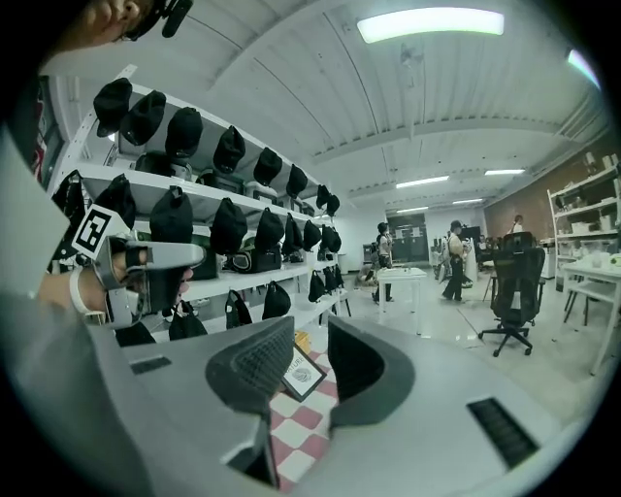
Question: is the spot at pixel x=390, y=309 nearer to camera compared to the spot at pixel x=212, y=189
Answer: No

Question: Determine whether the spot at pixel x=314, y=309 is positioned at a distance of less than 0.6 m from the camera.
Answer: No

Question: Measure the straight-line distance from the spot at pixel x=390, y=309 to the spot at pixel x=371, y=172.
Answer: 2.87 m

